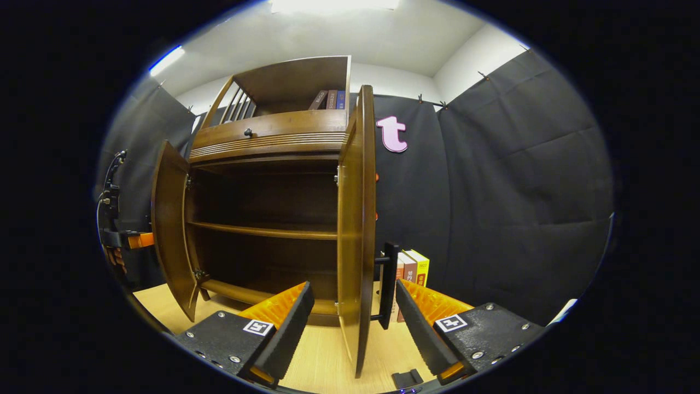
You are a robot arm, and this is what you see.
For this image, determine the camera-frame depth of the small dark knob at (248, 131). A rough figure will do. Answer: Around 42 cm.
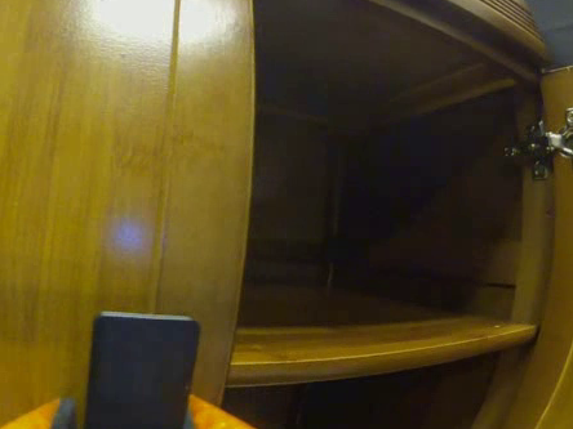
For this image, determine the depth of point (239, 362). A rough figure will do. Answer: Around 17 cm.
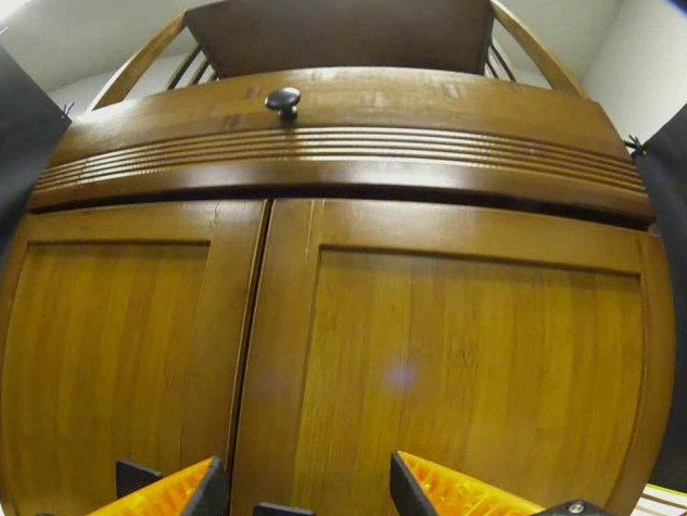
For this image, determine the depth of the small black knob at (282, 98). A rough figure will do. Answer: Around 25 cm.
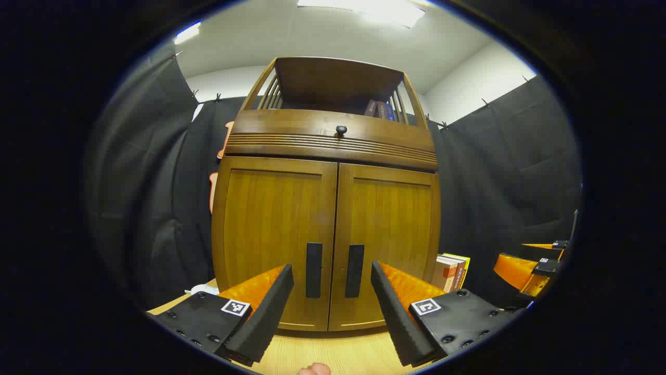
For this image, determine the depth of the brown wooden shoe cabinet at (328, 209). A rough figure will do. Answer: Around 36 cm.
